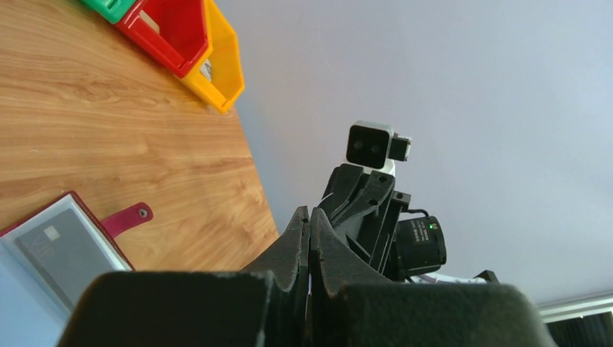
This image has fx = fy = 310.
Identify whichever of the surface at (x=265, y=266) and the surface at (x=455, y=156) lies farther from the camera.
the surface at (x=455, y=156)
Identify whichever of the surface at (x=285, y=267) and the surface at (x=550, y=267) lies farther from the camera.
the surface at (x=550, y=267)
Identify whichever of the surface at (x=528, y=246) and the surface at (x=397, y=274) lies farther from the camera.
the surface at (x=528, y=246)
From this vantage point, how far off is the surface at (x=401, y=120)? Roughly is fine.
approximately 731 millimetres
Say how far the surface at (x=528, y=246) is from the surface at (x=285, y=267). Roughly is fine.
approximately 831 millimetres
So how far is the surface at (x=265, y=266) from the surface at (x=401, y=120)? Roughly is fine.
approximately 705 millimetres
